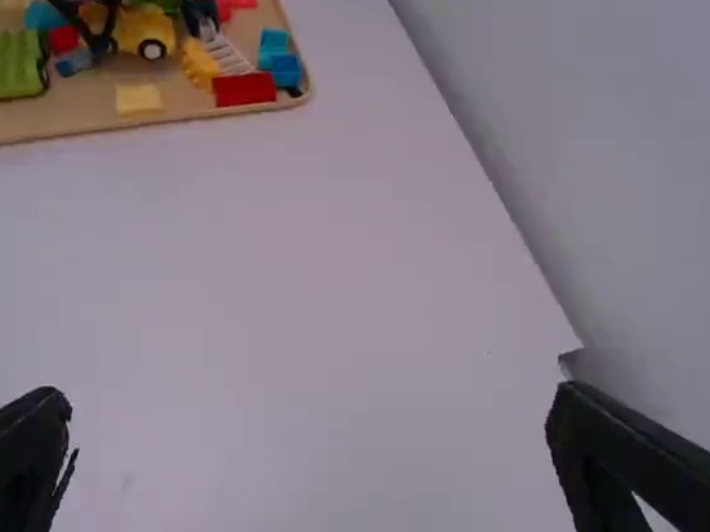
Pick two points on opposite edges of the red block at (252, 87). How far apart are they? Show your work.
True span ≈ 6.4 cm
Opposite edges: (214, 92), (275, 85)
Span in the image = √((275 − 214)² + (92 − 85)²) = 61 px
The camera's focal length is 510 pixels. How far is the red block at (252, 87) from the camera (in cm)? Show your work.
Distance = focal length × true span / span in the image = 510 × 6.4 / 61 = 53.5 cm
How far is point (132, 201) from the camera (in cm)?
47.0
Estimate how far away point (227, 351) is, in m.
0.400
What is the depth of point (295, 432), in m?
0.371
